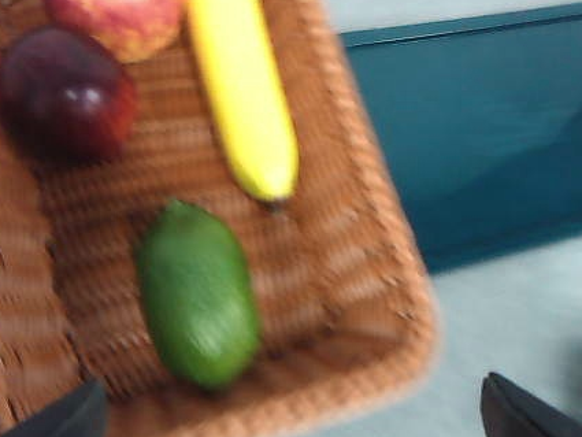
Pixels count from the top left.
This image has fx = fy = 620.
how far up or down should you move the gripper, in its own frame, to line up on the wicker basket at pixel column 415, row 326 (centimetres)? down: 6.4
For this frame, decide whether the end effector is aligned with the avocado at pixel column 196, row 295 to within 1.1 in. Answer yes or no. No
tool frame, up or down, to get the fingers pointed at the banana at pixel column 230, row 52 up
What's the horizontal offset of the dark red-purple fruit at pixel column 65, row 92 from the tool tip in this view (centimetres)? left: 10.2
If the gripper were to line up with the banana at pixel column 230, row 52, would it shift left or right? left
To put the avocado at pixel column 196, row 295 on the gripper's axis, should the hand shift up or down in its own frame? down
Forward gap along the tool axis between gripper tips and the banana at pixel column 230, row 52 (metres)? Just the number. 0.224
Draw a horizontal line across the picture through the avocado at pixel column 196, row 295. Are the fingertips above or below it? Below
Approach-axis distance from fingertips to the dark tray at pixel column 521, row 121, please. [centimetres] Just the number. 30.6
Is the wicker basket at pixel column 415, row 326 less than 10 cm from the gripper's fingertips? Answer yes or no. No
